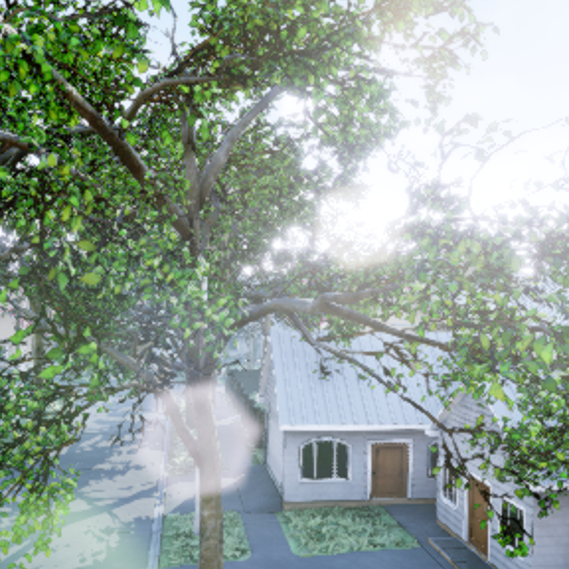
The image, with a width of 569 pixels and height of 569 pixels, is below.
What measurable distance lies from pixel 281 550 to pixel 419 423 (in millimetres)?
7531

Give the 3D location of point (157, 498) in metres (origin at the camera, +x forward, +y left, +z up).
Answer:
(24.57, 5.03, -8.54)

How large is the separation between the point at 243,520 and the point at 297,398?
15.6 ft

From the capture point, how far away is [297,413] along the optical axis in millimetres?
22871

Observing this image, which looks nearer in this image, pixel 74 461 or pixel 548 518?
pixel 548 518

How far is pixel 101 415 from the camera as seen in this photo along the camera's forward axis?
4261 centimetres

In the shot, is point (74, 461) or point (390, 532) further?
point (74, 461)

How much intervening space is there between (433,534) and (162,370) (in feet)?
44.2

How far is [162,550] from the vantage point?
1932cm

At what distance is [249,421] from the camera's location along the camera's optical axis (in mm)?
35413

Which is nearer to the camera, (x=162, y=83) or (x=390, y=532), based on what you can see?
(x=162, y=83)

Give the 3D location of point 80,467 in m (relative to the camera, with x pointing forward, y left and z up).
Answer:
(29.03, 9.50, -8.58)

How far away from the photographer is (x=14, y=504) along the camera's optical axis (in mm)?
23429

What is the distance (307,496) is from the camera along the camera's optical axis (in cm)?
2294

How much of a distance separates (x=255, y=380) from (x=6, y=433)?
46.0 m

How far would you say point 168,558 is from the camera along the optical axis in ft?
61.3

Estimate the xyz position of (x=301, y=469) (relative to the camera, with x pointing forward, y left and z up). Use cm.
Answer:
(2297, -62, -688)

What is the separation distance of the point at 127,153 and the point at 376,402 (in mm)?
16121

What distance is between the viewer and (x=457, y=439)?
2008cm

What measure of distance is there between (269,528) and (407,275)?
17.4 m

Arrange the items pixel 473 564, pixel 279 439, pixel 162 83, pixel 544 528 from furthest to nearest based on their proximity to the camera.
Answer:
1. pixel 279 439
2. pixel 473 564
3. pixel 544 528
4. pixel 162 83

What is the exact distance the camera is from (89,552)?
19012 millimetres

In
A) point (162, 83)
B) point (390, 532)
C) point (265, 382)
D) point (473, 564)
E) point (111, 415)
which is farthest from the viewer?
point (111, 415)
